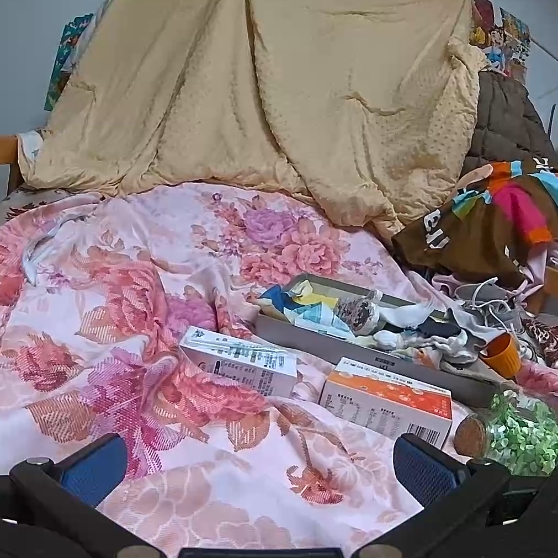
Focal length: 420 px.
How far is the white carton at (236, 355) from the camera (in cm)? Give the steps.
Physical size ≈ 11.1 cm
Opposite edges: (185, 334), (296, 381)
Apparent size = √((296 − 185)² + (381 − 334)²) = 121 px
Depth = focal length × physical size ÷ apparent size = 420 × 11.1 ÷ 121 = 38.5 cm
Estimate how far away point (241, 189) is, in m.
0.886
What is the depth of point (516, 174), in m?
0.807
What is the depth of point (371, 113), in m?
1.074
